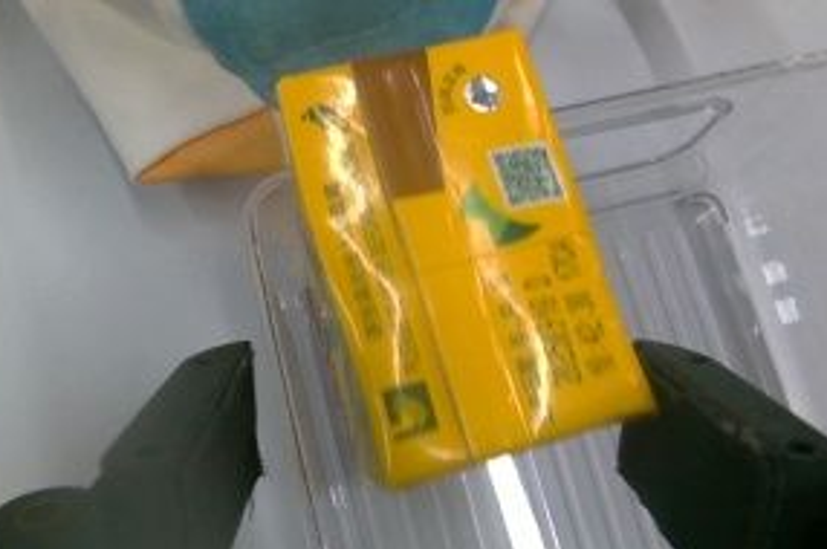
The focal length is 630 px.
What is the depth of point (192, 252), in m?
0.207
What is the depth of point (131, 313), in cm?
20.3
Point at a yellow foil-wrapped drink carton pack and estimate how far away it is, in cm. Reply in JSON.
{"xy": [481, 330], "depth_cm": 10.4}
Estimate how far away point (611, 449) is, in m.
0.198
